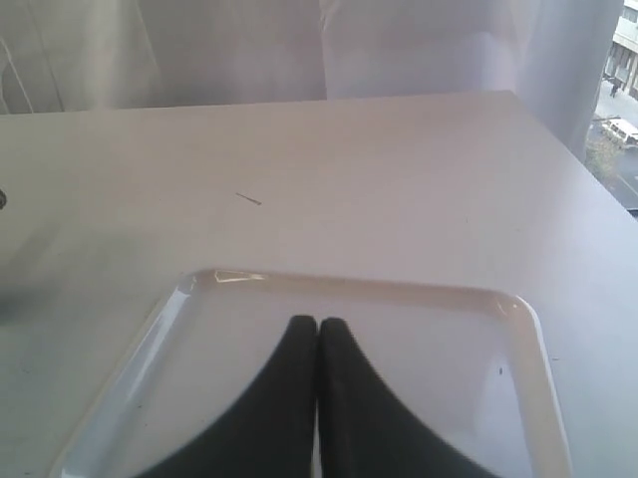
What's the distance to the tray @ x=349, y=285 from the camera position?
38.6 cm
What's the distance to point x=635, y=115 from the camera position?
177.8 cm
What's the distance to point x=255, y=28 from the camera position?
66.6 cm
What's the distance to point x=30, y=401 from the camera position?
32.1 cm
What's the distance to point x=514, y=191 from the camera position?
47.6 cm
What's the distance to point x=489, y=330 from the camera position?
33.8 cm
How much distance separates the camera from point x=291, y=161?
56.4 cm
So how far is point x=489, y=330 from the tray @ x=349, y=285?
10.7 cm
